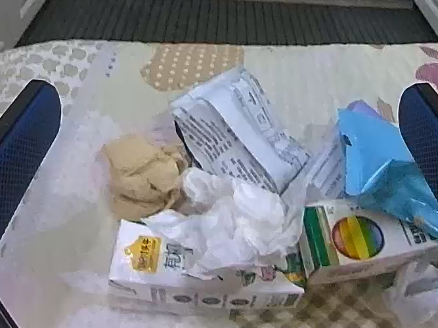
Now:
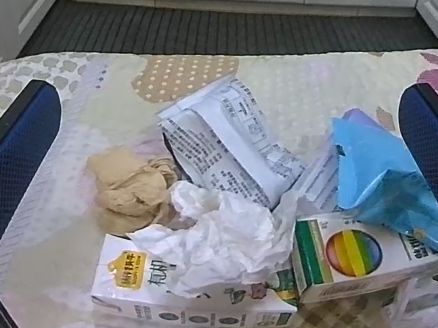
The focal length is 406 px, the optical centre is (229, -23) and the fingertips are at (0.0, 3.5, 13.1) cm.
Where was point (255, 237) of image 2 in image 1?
[267, 222]
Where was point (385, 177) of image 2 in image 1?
[389, 167]
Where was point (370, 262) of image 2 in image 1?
[372, 246]
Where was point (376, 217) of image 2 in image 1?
[379, 204]
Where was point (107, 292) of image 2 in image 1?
[124, 276]
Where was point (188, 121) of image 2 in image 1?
[199, 109]
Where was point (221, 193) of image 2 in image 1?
[233, 179]
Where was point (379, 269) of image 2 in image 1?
[381, 253]
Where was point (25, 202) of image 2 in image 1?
[36, 191]
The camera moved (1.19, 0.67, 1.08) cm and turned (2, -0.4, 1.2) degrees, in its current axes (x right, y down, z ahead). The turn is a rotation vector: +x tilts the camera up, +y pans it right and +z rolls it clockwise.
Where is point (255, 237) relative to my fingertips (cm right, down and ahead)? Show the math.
Match in image 1: (267, 222)
Lens distortion: too large to triangulate
Depth by eye ≈ 18.3 cm
Right of the camera ≈ 1.4 cm
Down from the camera ≈ 13.8 cm
From the fingertips = (right, down, depth) - fingertips = (1.4, 13.8, 18.3) - (0.0, 3.5, 13.1) = (1.4, 10.3, 5.2) cm
Between the fingers? no
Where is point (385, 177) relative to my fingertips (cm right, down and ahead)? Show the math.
Match in image 1: (389, 167)
Lens distortion: too large to triangulate
Depth by eye ≈ 18.5 cm
Right of the camera ≈ 8.3 cm
Down from the camera ≈ 10.6 cm
From the fingertips = (right, down, depth) - fingertips = (8.3, 10.6, 18.5) - (0.0, 3.5, 13.1) = (8.3, 7.1, 5.4) cm
Between the fingers? no
